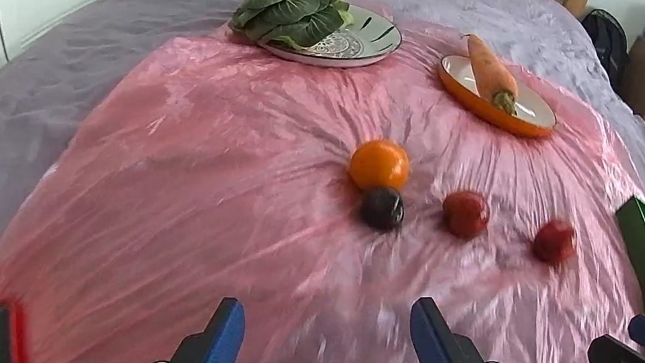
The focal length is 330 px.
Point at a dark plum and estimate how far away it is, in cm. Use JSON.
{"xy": [381, 207], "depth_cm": 19.6}
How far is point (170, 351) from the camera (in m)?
0.131
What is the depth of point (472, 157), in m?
0.265
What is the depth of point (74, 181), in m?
0.162
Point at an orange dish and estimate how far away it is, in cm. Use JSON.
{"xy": [530, 126], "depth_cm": 30.9}
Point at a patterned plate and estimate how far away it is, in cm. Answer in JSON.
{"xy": [367, 42], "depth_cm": 38.7}
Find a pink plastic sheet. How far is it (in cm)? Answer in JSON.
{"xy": [214, 188], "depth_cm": 18.3}
